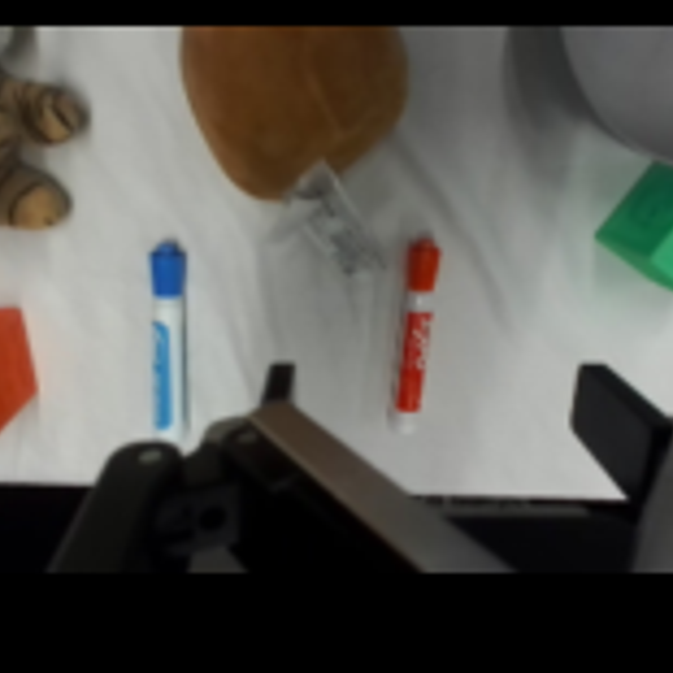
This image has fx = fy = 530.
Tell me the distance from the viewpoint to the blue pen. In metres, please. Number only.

0.310

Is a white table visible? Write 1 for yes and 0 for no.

1

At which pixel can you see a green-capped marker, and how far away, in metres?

green-capped marker not found

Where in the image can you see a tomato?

tomato not visible

